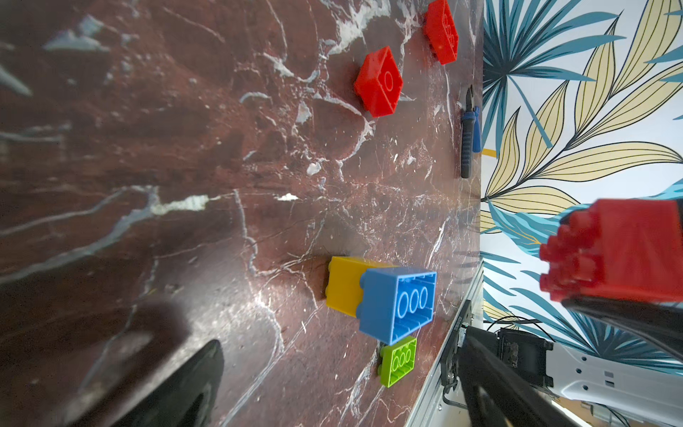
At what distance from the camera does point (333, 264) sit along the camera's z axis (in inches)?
6.48

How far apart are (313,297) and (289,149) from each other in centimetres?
9.2

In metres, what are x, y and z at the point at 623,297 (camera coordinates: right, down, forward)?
(0.100, 0.028, 0.085)

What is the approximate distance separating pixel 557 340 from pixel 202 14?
0.940 metres

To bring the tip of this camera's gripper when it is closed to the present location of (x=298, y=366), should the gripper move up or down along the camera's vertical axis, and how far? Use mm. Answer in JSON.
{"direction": "down", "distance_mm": 42}

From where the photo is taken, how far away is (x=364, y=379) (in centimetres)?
21.9

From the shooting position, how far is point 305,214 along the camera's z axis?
15.3 cm

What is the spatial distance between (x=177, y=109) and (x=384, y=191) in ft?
0.575

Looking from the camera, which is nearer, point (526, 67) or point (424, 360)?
point (424, 360)

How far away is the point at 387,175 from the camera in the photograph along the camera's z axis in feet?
0.774

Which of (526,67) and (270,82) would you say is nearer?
(270,82)

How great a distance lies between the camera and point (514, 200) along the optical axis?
642 mm

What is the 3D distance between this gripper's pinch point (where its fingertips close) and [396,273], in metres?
0.049

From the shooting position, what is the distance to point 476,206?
60.1 cm

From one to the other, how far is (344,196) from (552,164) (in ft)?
2.131

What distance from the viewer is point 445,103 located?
369mm

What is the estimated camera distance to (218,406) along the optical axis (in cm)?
11.5

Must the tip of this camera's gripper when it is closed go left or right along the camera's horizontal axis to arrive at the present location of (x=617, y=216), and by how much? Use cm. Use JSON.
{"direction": "right", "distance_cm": 9.9}

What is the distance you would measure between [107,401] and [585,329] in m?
0.901

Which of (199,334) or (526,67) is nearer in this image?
(199,334)

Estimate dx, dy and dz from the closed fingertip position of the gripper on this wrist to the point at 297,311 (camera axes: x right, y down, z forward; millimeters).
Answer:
(-28, 8, 56)

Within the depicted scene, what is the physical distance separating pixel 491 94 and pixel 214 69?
0.721m

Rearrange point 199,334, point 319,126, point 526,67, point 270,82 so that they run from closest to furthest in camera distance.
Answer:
1. point 199,334
2. point 270,82
3. point 319,126
4. point 526,67

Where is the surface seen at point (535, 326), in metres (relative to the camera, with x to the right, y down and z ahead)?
(0.550, 0.301, 0.674)

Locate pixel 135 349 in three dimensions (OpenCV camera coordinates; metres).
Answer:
(-0.077, 0.048, 0.089)

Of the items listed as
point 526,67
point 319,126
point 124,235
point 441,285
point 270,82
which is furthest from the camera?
point 526,67

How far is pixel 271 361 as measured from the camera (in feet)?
0.450
